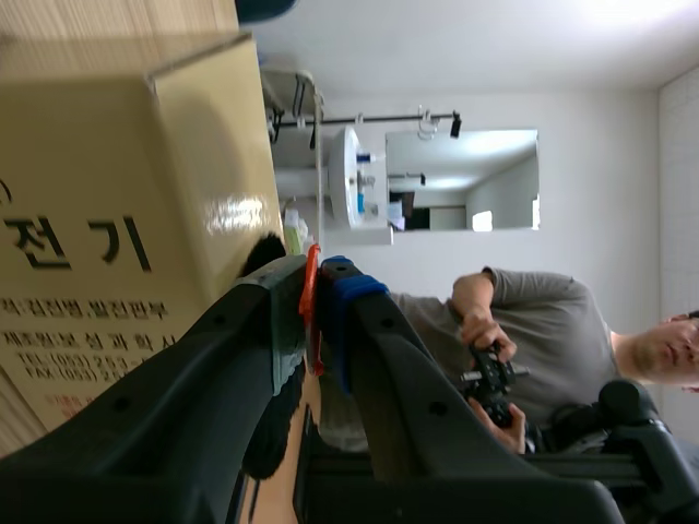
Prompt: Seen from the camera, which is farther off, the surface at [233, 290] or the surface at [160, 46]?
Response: The surface at [160, 46].

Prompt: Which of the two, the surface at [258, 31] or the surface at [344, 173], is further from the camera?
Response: The surface at [344, 173].

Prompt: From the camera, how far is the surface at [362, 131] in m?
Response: Roughly 2.48 meters.

